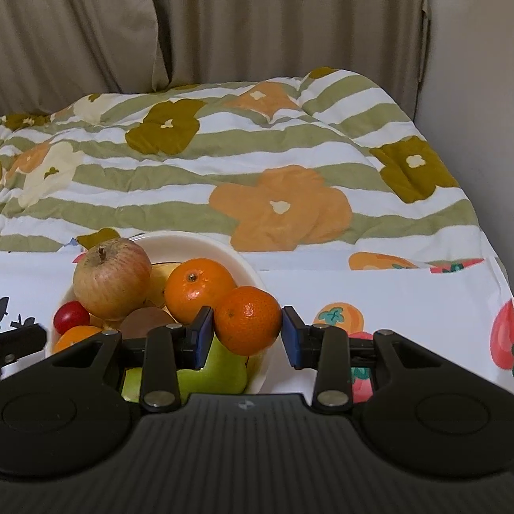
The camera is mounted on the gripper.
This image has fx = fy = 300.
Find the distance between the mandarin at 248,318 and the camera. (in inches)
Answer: 5.0 inches
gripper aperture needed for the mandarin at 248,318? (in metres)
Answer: 0.032 metres
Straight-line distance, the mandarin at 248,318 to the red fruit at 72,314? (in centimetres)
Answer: 18.0 centimetres
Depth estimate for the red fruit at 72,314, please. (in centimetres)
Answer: 22.0 centimetres
